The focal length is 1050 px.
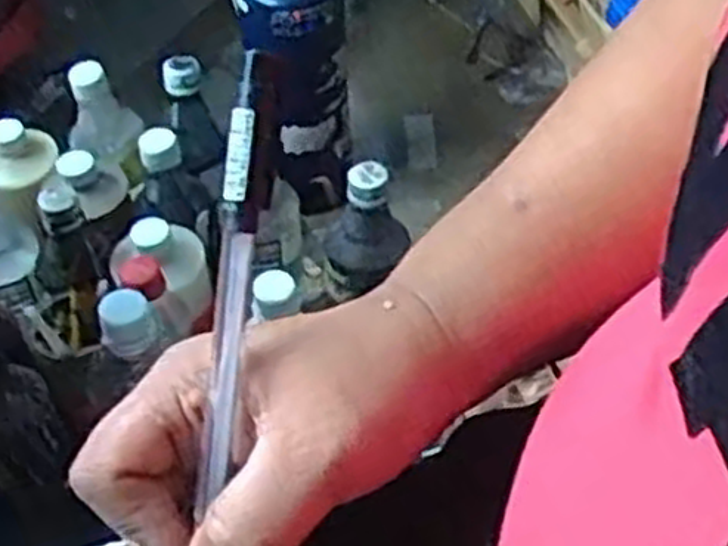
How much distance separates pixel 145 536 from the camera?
27.7cm

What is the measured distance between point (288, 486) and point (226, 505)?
17mm

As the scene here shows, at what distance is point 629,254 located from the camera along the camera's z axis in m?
0.316

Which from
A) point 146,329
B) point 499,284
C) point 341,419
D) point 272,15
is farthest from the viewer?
point 272,15

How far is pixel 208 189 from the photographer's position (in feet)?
2.907

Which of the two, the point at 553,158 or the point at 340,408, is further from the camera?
the point at 553,158

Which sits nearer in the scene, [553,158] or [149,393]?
[149,393]

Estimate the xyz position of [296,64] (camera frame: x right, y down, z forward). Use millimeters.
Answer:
(-58, -175, 887)

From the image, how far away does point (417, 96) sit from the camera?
1132 millimetres

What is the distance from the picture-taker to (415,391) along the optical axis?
29.4 centimetres

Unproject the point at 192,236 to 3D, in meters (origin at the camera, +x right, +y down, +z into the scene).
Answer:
(-0.136, -0.028, 0.825)

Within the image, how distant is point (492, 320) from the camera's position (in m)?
0.306

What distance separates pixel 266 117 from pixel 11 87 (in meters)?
0.407

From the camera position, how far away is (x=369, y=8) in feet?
4.070

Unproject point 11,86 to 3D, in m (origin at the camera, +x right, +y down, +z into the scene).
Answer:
(-0.392, -0.207, 1.151)

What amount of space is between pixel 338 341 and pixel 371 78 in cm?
87.7

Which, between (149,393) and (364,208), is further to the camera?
(364,208)

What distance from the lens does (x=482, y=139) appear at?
1113 mm

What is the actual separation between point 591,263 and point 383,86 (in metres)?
0.848

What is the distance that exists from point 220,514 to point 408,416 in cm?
6.0

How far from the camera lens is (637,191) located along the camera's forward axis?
0.312 m

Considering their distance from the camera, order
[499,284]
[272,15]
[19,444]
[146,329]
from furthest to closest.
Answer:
[272,15] → [19,444] → [146,329] → [499,284]

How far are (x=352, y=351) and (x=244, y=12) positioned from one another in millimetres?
643
